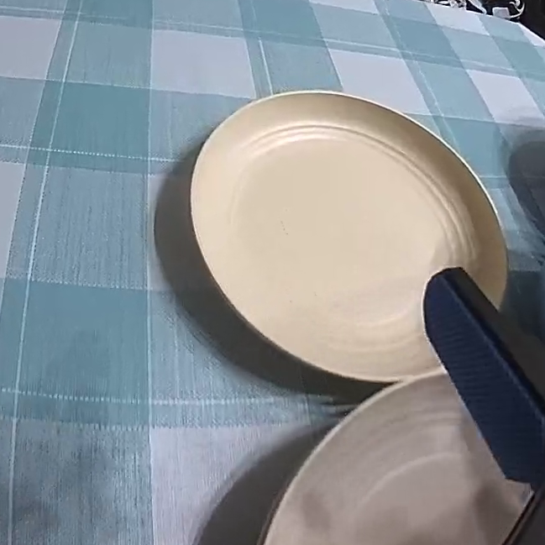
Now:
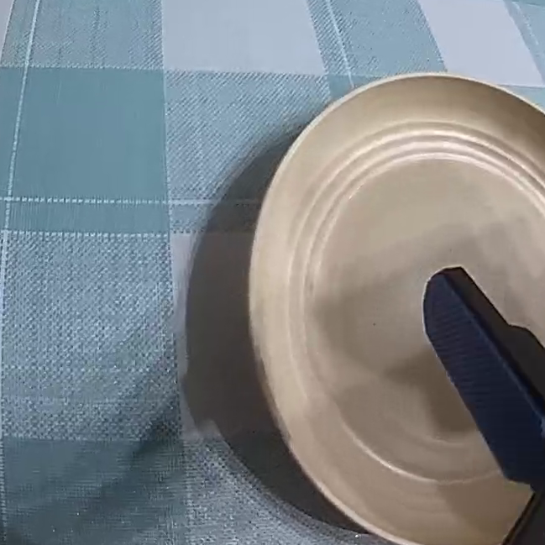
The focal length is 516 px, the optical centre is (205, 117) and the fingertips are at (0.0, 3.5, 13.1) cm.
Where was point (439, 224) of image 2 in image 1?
[330, 192]
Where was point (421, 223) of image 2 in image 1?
[315, 190]
